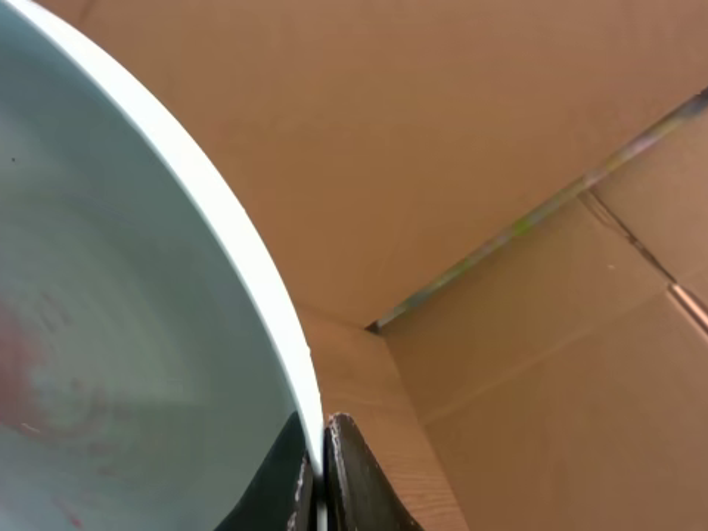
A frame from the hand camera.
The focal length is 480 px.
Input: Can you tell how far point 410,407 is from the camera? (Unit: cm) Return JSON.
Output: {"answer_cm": 81.8}
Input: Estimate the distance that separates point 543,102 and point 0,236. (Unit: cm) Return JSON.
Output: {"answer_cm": 62.3}
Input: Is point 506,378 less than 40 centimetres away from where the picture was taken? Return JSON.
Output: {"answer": false}
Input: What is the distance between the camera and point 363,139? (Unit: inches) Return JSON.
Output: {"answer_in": 22.5}
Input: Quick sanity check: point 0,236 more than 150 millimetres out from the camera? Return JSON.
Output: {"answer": false}
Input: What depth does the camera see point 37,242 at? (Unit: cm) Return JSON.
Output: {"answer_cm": 10.9}
